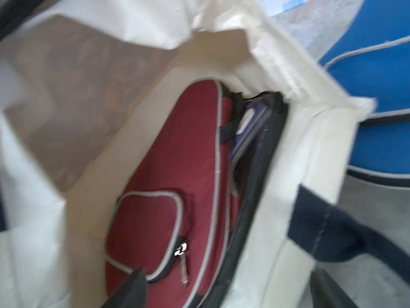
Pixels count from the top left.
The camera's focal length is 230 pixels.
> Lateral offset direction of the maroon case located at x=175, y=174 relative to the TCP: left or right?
Looks like left.
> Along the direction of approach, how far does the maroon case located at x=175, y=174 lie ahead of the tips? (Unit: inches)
Looks like 7.0 in.
